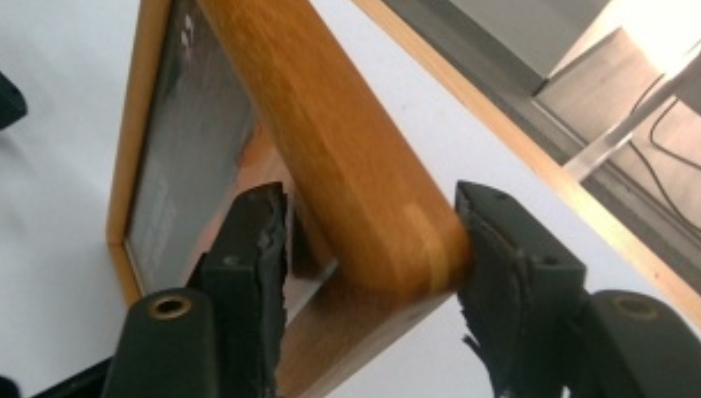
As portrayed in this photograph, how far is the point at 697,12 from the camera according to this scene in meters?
2.81

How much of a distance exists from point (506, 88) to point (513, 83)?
47mm

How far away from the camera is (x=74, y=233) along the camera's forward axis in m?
0.24

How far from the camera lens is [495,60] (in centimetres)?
174.4

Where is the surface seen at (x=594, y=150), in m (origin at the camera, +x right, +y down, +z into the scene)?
(0.789, -0.157, 1.653)

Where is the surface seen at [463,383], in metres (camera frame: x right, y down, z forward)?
(0.059, 0.097, 0.266)

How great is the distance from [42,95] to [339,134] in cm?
25.6

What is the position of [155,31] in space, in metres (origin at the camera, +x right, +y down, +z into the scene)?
(-0.062, -0.054, 0.156)

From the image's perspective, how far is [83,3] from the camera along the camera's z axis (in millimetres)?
323

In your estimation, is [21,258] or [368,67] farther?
[368,67]

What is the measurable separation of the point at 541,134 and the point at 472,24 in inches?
17.47

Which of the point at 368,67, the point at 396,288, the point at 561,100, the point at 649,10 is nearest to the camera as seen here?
the point at 396,288

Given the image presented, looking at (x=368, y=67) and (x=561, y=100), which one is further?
(x=561, y=100)

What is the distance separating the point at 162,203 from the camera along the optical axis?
0.19 metres

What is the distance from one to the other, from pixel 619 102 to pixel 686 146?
0.32 m

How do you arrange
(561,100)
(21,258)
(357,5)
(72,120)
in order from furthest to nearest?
1. (561,100)
2. (357,5)
3. (72,120)
4. (21,258)

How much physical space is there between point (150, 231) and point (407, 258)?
15.3 centimetres

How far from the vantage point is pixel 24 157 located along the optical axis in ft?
0.82

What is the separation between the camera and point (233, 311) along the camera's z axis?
72 mm

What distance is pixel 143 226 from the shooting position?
20.9 cm

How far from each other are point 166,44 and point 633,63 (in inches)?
95.04

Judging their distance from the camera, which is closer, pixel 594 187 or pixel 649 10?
pixel 594 187

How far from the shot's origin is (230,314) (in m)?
0.07
